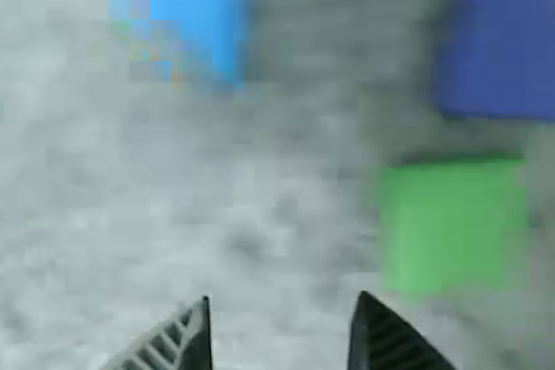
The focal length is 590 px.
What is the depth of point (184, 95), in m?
0.15
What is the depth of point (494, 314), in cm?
17.1
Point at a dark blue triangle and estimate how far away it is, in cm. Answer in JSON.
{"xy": [519, 46], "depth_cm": 13.7}
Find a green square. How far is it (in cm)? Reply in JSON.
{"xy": [452, 222], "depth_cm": 15.3}
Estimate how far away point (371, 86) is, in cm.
14.9
